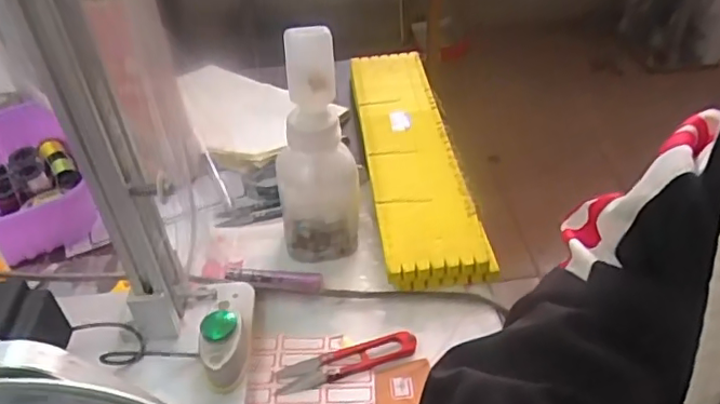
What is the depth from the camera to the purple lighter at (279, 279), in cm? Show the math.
Edges: (224, 277), (323, 284)
Real size across the line of sight ≈ 7.7 cm
Size in the image = sqrt((323 - 224)^2 + (284 - 277)^2) = 99 px
Focal length ≈ 620 px
Depth = focal length * real size / size in the image = 620 * 7.7 / 99 = 48.2 cm
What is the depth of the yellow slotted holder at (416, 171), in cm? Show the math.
Edges: (402, 52), (447, 286)
Real size across the line of sight ≈ 23.4 cm
Size in the image = sqrt((447 - 402)^2 + (286 - 52)^2) = 238 px
Depth = focal length * real size / size in the image = 620 * 23.4 / 238 = 61.0 cm
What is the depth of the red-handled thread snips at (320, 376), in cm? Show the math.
Edges: (278, 388), (416, 342)
Real size across the line of sight ≈ 10.1 cm
Size in the image = sqrt((416 - 278)^2 + (388 - 342)^2) = 145 px
Depth = focal length * real size / size in the image = 620 * 10.1 / 145 = 43.2 cm
